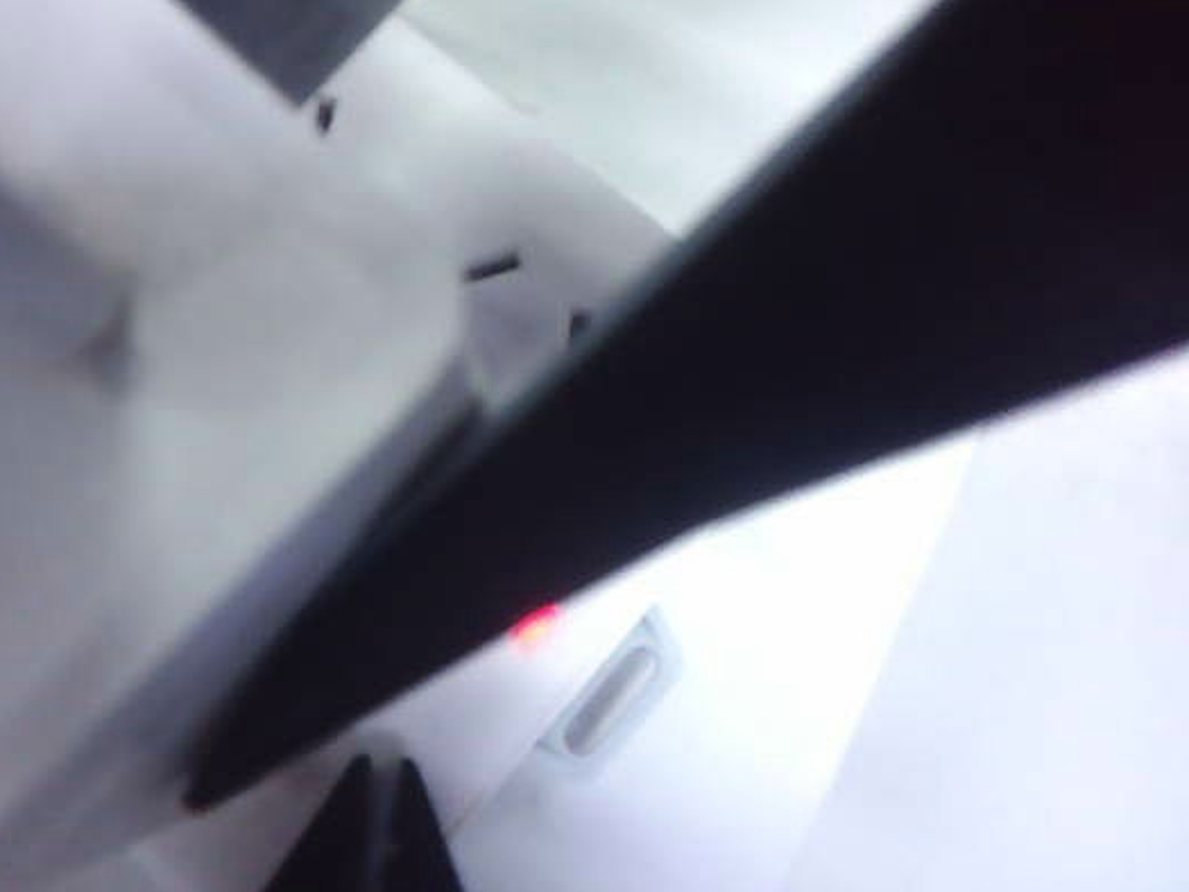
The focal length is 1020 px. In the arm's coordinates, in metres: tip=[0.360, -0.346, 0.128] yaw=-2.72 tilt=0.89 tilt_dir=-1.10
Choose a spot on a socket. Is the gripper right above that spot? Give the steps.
Socket: at (610, 700)
Spot straight below the gripper: (383, 770)
Offset right in the image ≈ 0.022 m
Offset up in the image ≈ 0.008 m
Image right, in the arm's axes = (cos(yaw), sin(yaw)) = (cos(-2.72), sin(-2.72)) = (-0.912, -0.409)
Image up, in the arm's axes = (-sin(yaw), cos(yaw)) = (0.409, -0.912)
Move = offset right · image right + offset up · image up = 0.022 · (-0.912, -0.409) + 0.008 · (0.409, -0.912) = (-0.017, -0.016) m
Goal = tip + move = (0.360, -0.346) + (-0.017, -0.016) = (0.343, -0.362) m
Length of the move = √((-0.017)² + (-0.016)²) = 0.023 m
Lined up (within 0.02 m)? 0.023 ≥ 0.02, so no
